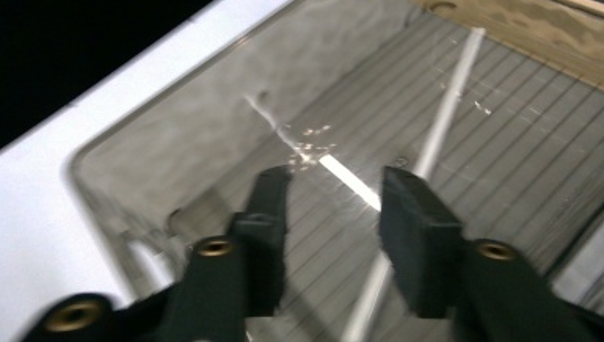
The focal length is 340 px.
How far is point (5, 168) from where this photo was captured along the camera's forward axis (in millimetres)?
263

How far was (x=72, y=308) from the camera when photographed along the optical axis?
0.06 metres

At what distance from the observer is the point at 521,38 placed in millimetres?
220

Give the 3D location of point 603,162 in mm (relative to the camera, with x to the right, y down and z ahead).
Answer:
(156, -5, 176)

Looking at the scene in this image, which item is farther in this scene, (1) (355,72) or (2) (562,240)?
(1) (355,72)

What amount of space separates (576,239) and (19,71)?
16.48 inches

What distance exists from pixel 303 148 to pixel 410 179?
0.13 meters

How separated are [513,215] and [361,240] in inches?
3.06

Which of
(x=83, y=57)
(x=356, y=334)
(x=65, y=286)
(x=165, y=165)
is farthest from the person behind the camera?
(x=83, y=57)

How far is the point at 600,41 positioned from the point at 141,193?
268 millimetres

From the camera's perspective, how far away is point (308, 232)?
189 millimetres

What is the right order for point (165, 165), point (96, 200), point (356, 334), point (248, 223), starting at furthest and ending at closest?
point (165, 165), point (356, 334), point (96, 200), point (248, 223)

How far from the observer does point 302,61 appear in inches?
7.98

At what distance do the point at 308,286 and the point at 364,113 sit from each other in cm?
11.1

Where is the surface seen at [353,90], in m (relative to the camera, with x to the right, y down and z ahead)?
(0.035, -0.054, 0.228)

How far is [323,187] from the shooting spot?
20.0cm

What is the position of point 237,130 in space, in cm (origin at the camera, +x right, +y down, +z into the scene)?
(-3.8, -2.4, 20.3)

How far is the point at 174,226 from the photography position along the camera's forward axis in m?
0.21

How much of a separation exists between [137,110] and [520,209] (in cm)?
19.2

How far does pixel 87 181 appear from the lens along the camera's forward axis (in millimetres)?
144

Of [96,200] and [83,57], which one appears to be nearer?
[96,200]

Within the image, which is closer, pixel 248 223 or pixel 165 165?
pixel 248 223

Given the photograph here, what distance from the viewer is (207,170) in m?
0.21
